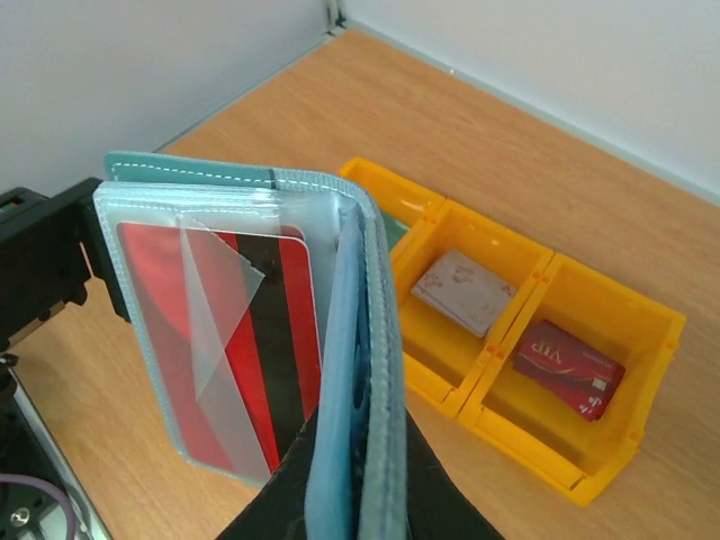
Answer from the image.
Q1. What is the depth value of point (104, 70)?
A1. The image puts point (104, 70) at a depth of 60 centimetres.

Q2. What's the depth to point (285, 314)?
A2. The image puts point (285, 314) at a depth of 13 centimetres.

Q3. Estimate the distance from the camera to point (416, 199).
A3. Point (416, 199) appears at a camera distance of 48 centimetres.

